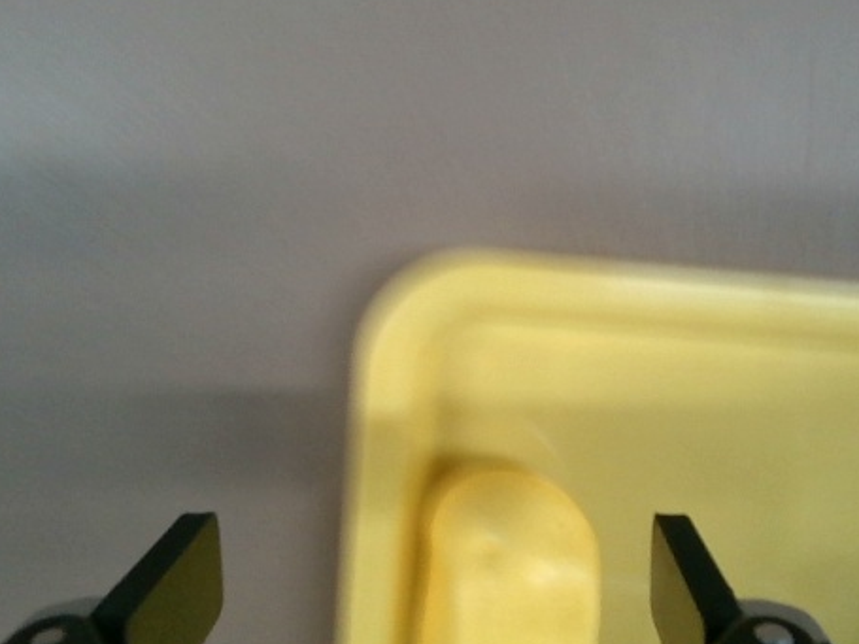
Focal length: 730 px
Tell me how much farther the gripper must advance to line up with the potato. Answer: 70 millimeters from the fingertips.
To get my fingers lined up with the potato, which way and how far do I move sideways? Answer: 18 millimeters to the right or so.
